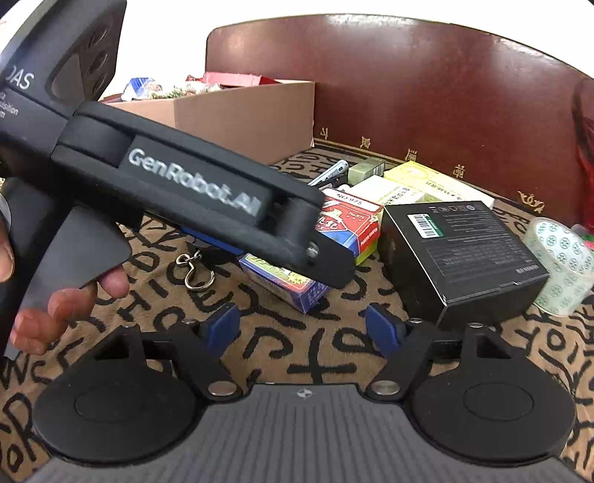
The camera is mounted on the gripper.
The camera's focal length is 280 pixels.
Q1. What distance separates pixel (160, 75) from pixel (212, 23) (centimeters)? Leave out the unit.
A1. 26.2

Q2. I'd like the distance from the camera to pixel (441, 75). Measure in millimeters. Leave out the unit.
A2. 286

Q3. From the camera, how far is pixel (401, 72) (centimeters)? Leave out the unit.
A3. 31.5

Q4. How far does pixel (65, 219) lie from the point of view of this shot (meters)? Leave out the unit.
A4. 0.080

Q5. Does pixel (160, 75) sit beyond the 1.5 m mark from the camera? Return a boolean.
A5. False

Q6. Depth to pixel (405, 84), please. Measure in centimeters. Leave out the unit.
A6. 32.2

